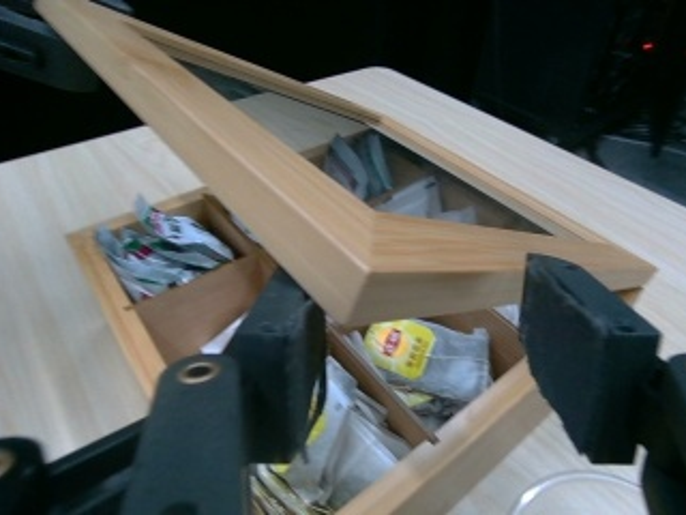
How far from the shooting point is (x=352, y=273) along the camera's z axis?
2.87 inches

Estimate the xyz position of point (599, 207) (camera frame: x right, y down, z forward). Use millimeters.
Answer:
(242, -48, 419)

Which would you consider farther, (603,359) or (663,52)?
(663,52)

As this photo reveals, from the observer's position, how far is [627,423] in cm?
6.6

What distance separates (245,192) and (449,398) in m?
0.162

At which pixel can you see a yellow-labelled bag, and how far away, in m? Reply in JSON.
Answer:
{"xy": [412, 348], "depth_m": 0.226}

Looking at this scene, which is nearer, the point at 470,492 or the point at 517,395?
the point at 517,395

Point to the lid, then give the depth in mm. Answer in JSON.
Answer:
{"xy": [359, 247], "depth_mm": 78}

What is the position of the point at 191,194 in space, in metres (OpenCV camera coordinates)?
(-0.096, -0.040, 0.307)

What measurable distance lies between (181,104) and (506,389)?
162 millimetres

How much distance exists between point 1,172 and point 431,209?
41.8cm

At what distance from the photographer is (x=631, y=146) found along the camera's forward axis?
5.794 feet

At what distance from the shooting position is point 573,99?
157.9 cm

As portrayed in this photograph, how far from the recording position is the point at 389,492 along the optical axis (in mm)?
164

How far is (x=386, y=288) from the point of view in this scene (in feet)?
0.253

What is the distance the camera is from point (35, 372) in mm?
298

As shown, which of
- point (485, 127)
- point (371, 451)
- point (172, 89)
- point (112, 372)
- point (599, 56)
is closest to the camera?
point (172, 89)

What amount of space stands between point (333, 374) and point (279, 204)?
12.3 cm

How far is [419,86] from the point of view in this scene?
0.630m
